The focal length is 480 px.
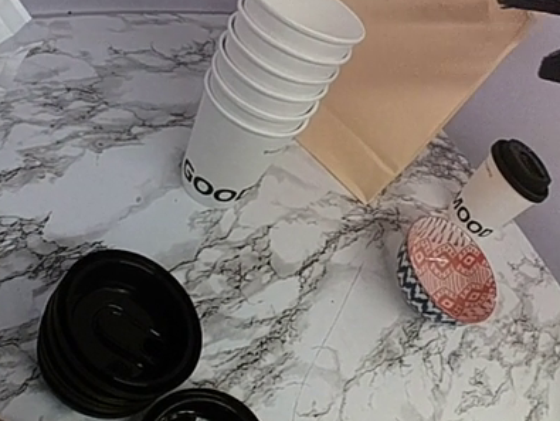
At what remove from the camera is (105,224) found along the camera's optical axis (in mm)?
366

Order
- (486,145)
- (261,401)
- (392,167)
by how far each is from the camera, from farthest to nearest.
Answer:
1. (486,145)
2. (392,167)
3. (261,401)

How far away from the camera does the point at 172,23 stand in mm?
579

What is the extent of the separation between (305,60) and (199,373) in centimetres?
22.8

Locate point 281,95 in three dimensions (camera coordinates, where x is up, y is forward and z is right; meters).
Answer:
(0.078, 0.318, 0.001)

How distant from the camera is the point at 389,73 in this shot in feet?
1.427

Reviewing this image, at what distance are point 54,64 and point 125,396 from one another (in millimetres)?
368

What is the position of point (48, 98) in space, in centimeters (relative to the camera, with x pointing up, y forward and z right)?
(10.9, 41.7, -22.2)

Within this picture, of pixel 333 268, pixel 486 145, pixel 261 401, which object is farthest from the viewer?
pixel 486 145

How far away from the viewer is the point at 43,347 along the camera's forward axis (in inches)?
9.52

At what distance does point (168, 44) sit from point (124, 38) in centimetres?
5.5

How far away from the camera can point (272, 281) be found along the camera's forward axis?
0.405 meters

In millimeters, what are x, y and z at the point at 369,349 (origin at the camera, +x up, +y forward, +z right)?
(-122, 404, 79)

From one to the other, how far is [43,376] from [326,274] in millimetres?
260

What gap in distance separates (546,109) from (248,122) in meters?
0.548

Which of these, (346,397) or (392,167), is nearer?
(346,397)

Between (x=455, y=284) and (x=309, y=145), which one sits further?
(x=309, y=145)

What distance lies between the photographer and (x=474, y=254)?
472 millimetres

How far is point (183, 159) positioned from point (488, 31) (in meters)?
0.299

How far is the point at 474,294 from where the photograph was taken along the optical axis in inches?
17.97

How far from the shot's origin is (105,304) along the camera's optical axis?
0.262m

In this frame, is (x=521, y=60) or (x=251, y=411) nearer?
(x=251, y=411)

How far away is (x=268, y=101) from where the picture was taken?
32.1 centimetres
